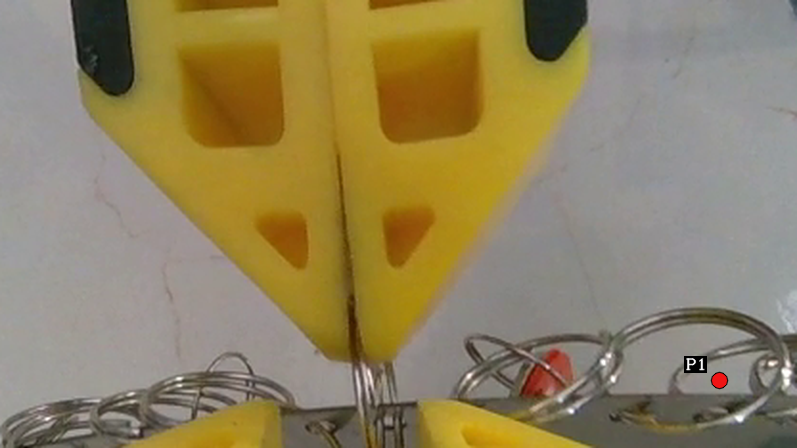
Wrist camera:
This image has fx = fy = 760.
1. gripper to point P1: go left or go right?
right
